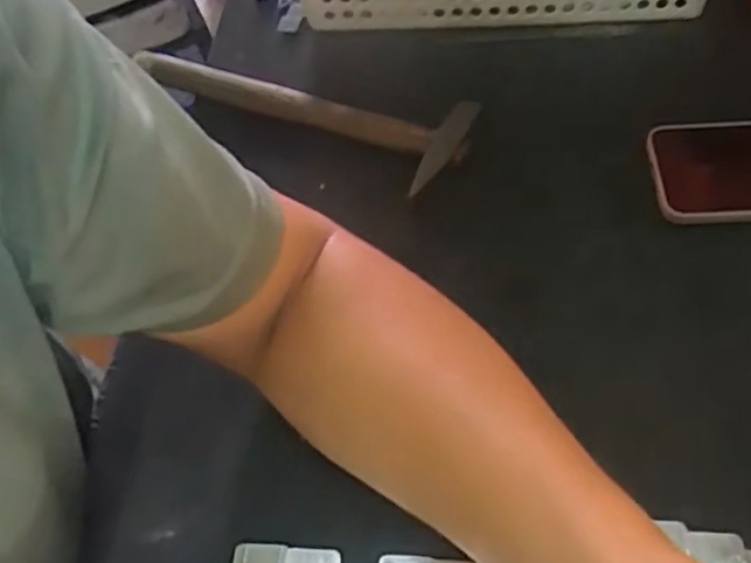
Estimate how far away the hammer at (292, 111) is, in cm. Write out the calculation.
Edges: (135, 59), (481, 111)
Physical span across the line of sight ≈ 25.8 cm
Apparent span = √((481 - 135)² + (111 - 59)²) = 350 px
Focal length ≈ 710 px
Distance = focal length × physical span / apparent span = 710 × 25.8 / 350 = 52.3 cm
